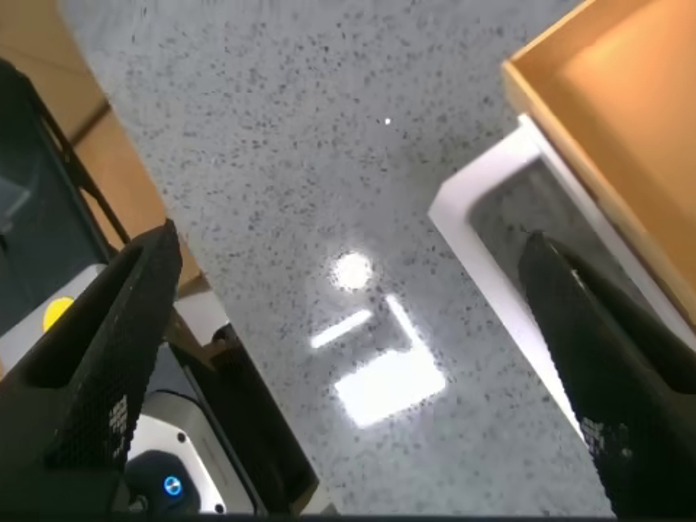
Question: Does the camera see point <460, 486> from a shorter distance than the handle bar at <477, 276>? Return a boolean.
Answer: False

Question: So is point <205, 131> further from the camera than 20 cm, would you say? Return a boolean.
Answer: True

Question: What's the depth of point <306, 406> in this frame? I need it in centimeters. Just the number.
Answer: 28.3

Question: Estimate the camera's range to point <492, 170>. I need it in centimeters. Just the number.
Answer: 20.7

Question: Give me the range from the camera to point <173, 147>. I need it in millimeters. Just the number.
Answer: 301

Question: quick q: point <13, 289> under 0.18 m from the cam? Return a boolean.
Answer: False

